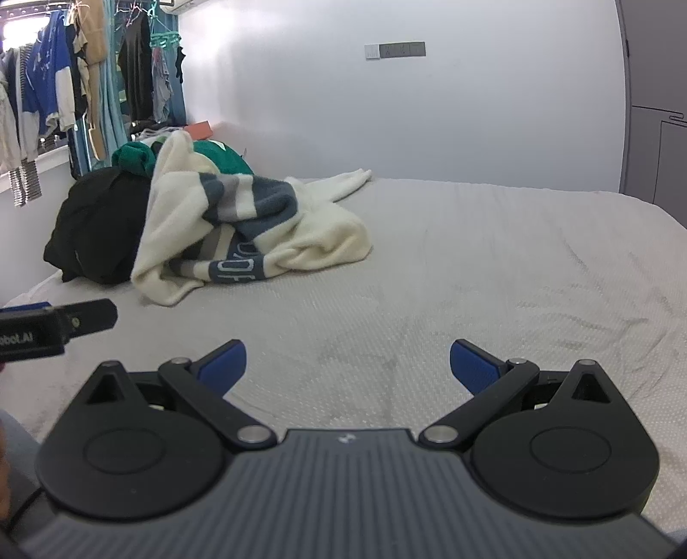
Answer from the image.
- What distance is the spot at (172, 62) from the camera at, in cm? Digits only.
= 156.6
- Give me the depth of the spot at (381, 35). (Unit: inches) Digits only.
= 57.1
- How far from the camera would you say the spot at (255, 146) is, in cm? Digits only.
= 201.1
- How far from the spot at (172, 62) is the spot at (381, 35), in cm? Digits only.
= 137.7
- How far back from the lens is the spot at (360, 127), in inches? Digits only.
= 69.3
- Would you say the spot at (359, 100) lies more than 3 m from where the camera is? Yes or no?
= No
